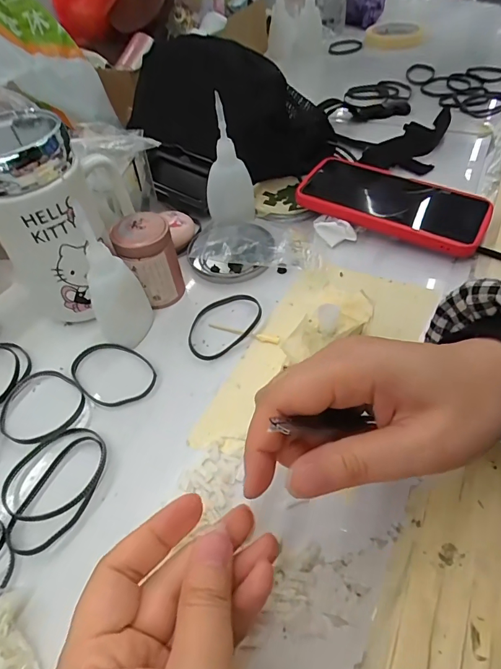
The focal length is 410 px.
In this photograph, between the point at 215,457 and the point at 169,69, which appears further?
the point at 169,69

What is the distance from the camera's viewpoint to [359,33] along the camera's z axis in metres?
0.799

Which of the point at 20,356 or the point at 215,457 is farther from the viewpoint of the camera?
the point at 20,356

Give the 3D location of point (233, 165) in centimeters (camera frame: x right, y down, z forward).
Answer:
(-1.6, -15.5, 38.9)

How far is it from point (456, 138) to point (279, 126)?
231 mm

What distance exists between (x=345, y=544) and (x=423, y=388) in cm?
10.7

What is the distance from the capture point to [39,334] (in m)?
0.347

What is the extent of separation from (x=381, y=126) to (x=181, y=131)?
0.873 feet

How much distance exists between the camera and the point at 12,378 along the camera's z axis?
1.001ft

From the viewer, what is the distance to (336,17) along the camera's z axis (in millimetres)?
816

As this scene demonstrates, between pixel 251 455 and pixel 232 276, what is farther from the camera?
pixel 232 276

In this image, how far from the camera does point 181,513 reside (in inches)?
6.94

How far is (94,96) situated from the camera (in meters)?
0.449

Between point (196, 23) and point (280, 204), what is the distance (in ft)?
1.185

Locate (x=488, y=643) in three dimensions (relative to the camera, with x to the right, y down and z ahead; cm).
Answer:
(10.9, 14.1, 18.2)

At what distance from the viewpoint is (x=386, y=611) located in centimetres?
19.4

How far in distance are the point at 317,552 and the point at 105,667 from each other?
118mm

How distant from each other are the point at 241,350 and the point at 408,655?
20.5 centimetres

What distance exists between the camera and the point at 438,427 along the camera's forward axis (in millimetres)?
163

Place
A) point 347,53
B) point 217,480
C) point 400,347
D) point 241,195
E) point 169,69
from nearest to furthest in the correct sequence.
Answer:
point 400,347 → point 217,480 → point 241,195 → point 169,69 → point 347,53

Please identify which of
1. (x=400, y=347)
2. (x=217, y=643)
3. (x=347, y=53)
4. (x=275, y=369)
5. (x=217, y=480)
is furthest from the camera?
(x=347, y=53)

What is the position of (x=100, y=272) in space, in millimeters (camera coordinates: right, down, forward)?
(-103, -42, 286)

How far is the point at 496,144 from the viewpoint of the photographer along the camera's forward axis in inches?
19.03
